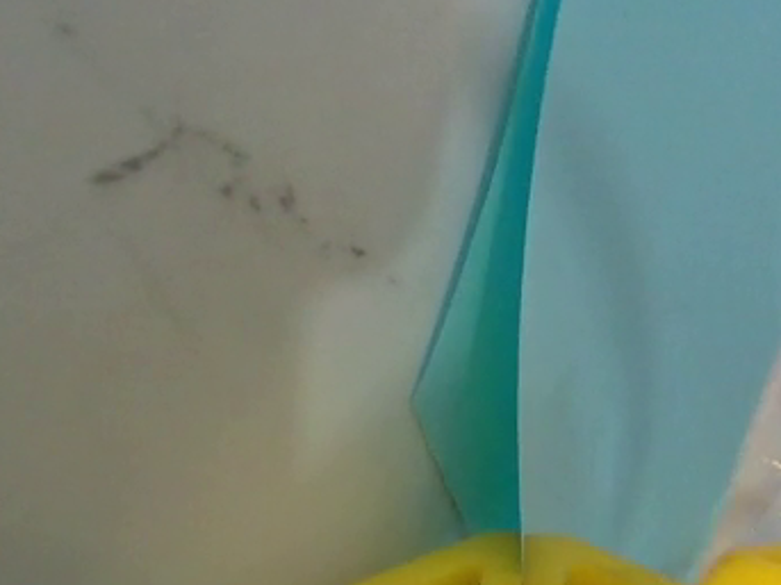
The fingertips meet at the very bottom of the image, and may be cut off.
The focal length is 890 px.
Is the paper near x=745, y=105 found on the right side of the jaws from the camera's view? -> yep
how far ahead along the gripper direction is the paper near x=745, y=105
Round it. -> approx. 0.05 meters
